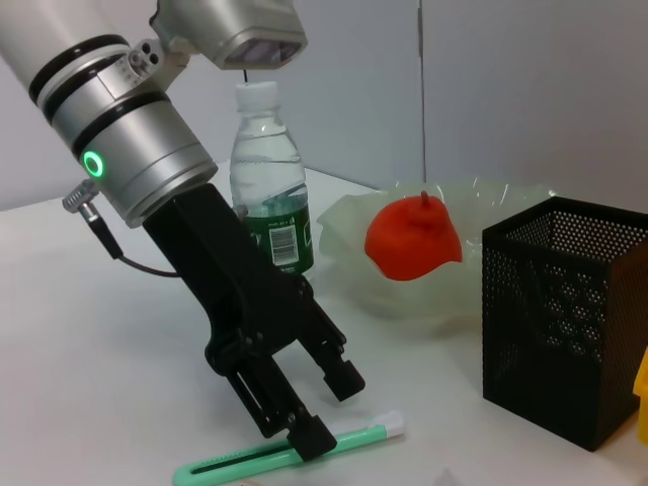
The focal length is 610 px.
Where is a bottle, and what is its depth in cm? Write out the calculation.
Pixel: (269, 193)
Opposite edges: (230, 182), (305, 175)
Apparent span = √((305 - 230)² + (182 - 175)²) = 75 px
Physical span ≈ 5.9 cm
Distance = focal length · physical span / apparent span = 610 · 5.9 / 75 = 48.0 cm
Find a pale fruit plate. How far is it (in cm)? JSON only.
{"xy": [475, 204], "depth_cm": 58.8}
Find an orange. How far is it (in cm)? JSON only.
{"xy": [412, 238], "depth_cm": 50.0}
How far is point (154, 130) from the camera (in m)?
0.303
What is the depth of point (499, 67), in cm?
56.9
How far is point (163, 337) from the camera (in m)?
0.482
